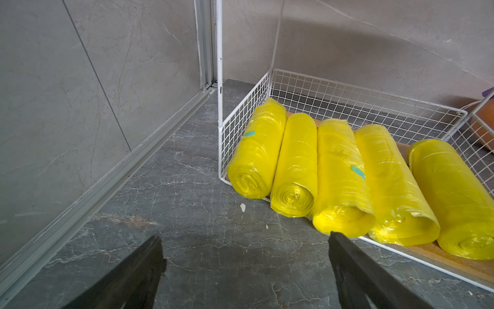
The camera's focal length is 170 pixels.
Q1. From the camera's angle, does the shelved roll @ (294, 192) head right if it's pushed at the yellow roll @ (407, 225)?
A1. yes

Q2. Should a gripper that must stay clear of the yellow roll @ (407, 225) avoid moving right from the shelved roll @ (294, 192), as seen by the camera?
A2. yes

